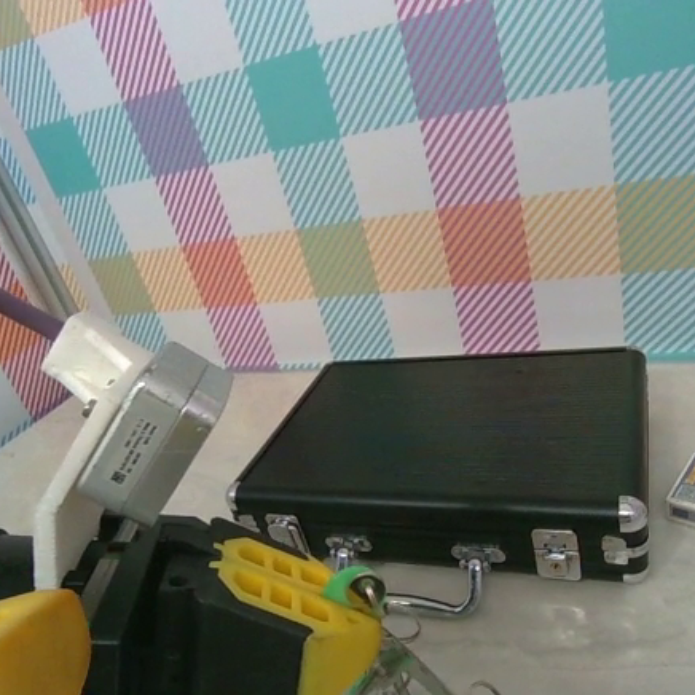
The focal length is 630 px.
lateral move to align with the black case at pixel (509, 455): right by 8.2 cm
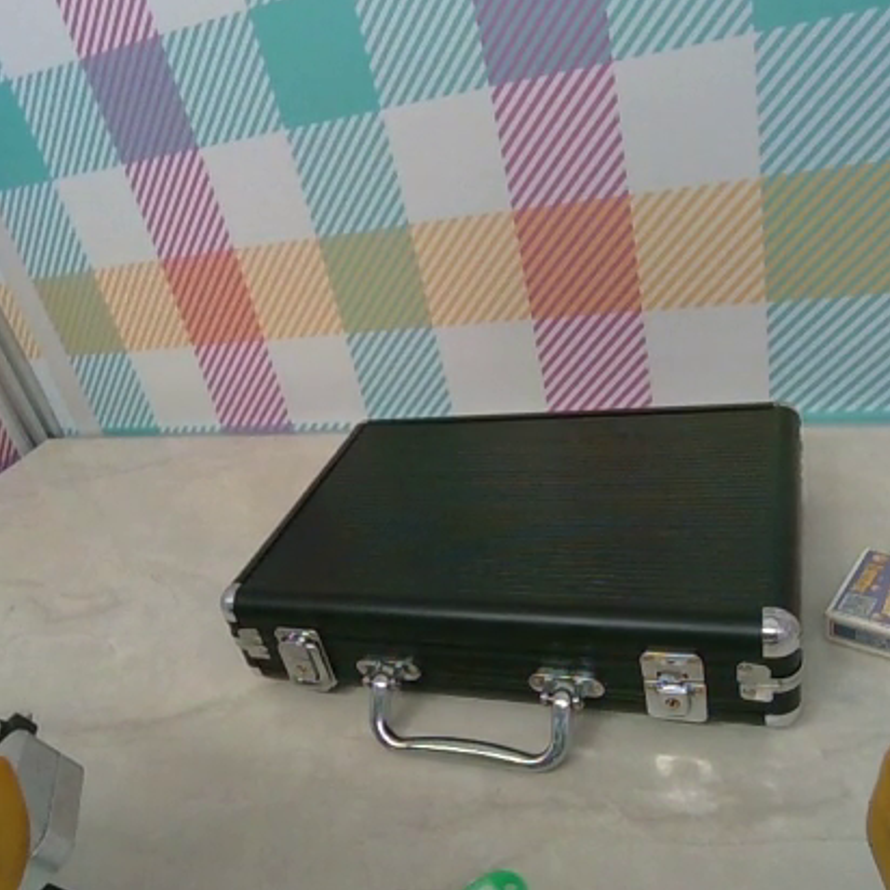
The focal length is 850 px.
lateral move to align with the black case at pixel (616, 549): right by 9.0 cm
